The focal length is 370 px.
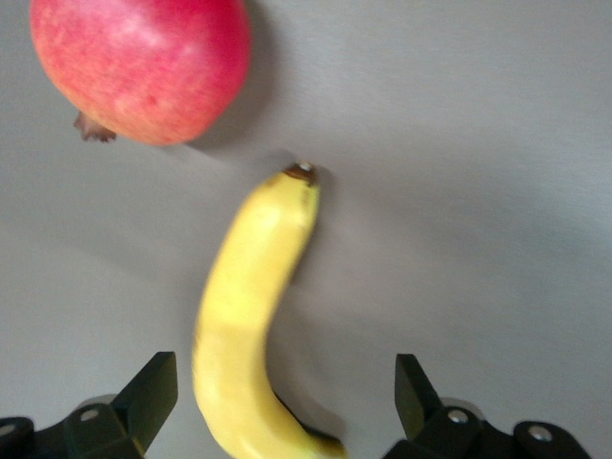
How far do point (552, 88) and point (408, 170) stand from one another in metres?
0.071

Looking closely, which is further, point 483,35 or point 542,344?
point 542,344

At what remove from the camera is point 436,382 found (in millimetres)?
218

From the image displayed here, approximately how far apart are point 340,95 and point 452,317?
0.436ft

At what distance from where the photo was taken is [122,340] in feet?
0.796

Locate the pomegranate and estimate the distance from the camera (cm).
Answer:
(141, 66), 12.1 cm

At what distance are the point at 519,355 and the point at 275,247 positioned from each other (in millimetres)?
150

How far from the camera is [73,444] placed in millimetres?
92

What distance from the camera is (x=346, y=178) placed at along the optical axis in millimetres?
190

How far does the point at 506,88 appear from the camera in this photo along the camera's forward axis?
16.7 cm

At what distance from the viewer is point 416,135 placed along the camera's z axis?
0.587 feet

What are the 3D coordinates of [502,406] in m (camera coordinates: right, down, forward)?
(0.114, 0.102, 0.216)

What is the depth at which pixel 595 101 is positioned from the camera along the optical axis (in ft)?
0.537

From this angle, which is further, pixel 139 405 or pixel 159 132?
pixel 159 132

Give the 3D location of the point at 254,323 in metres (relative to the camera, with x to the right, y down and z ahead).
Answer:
(-0.027, 0.045, 0.185)

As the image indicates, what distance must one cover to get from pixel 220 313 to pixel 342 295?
0.226 feet

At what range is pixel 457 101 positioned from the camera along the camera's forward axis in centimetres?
17.2

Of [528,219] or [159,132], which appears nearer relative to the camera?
[159,132]

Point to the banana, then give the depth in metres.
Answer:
(250, 306), 0.180 metres
